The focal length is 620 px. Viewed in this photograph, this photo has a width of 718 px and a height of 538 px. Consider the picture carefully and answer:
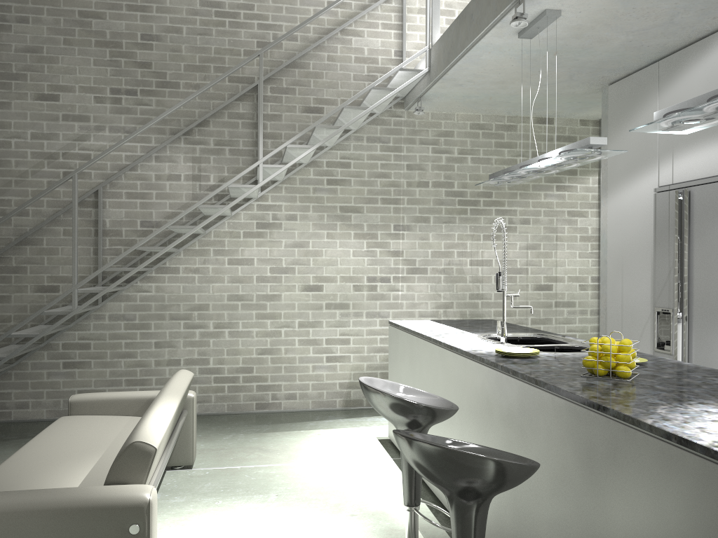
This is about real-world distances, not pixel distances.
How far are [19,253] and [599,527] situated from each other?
5376mm

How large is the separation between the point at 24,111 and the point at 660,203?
215 inches

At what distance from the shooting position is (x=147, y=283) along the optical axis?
5835 mm

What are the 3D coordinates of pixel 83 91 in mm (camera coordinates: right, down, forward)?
(-2535, -1637, 5727)

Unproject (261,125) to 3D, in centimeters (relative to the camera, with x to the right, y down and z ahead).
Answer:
(-80, -118, 510)

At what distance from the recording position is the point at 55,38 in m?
5.68

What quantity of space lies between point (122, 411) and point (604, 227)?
13.6ft

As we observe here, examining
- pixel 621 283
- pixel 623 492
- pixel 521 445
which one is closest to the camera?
pixel 623 492

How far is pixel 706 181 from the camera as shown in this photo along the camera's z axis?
4.13 m

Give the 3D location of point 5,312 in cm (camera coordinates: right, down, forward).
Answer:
(-319, 39, 562)

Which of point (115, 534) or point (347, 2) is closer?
point (115, 534)

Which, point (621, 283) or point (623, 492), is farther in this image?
point (621, 283)

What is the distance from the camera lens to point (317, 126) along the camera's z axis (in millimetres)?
5232

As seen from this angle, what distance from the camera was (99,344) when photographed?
577 centimetres

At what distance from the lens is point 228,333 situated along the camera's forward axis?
597cm

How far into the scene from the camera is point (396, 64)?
6.24 m

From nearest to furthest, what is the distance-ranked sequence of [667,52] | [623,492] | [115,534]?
1. [623,492]
2. [115,534]
3. [667,52]

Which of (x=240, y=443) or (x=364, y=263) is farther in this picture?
(x=364, y=263)

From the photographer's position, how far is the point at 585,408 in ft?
6.99

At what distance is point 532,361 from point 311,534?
1.49m

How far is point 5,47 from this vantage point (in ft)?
18.4

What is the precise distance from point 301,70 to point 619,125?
297 cm

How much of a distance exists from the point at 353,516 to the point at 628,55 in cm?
378
